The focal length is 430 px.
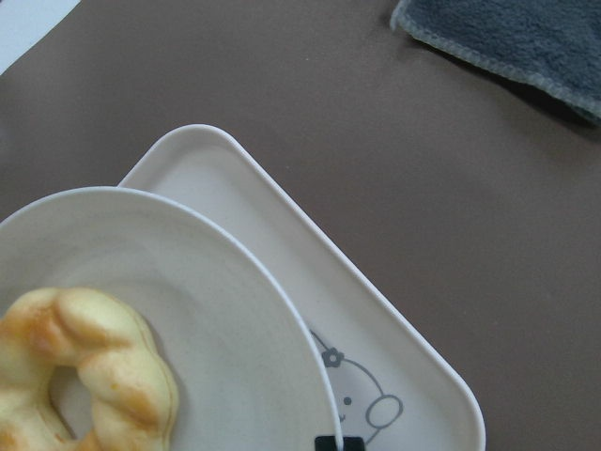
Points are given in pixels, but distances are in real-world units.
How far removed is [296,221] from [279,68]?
3.32 inches

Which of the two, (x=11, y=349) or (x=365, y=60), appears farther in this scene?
(x=365, y=60)

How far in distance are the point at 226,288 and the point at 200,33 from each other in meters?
0.155

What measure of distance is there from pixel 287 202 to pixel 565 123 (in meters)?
0.132

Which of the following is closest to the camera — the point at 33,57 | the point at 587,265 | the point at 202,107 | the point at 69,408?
the point at 587,265

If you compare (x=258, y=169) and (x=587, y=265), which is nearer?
(x=587, y=265)

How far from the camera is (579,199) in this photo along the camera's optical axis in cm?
18.7

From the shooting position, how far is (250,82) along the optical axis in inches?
9.41

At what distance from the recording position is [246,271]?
18.0 cm

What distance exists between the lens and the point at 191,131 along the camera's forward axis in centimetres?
24.3

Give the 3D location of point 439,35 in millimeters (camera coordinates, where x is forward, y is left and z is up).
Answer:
(210, -66, 91)

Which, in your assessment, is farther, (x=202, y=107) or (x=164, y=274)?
(x=202, y=107)

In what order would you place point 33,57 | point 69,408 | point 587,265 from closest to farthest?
point 587,265 → point 69,408 → point 33,57

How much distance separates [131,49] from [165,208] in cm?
13.6

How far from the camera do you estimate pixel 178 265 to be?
0.194m

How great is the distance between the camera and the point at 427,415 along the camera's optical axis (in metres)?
0.196

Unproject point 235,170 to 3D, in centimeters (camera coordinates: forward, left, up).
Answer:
(23.5, 3.6, 2.9)

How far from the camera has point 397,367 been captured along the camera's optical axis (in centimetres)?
20.2

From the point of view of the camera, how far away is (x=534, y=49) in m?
0.195

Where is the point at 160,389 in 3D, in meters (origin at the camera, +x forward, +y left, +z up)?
(0.185, 0.060, -0.071)

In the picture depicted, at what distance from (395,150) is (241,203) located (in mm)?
84

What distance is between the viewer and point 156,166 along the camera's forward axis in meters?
0.248

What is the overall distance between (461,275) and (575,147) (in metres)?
0.074
